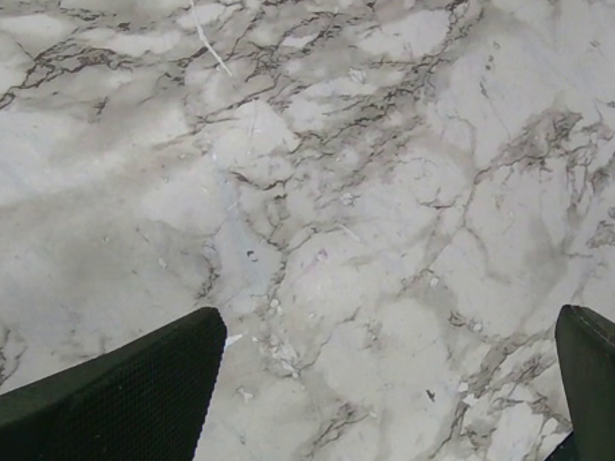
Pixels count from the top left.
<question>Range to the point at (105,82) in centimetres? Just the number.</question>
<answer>26</answer>
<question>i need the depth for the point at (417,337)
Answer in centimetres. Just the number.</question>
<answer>33</answer>
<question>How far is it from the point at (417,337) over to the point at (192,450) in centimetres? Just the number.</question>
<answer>21</answer>
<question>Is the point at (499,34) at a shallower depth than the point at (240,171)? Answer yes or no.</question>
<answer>No</answer>
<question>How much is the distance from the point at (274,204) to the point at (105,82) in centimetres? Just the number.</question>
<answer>9</answer>
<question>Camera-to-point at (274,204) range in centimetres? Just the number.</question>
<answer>29</answer>
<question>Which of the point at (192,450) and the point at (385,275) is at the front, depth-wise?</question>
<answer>point at (192,450)</answer>
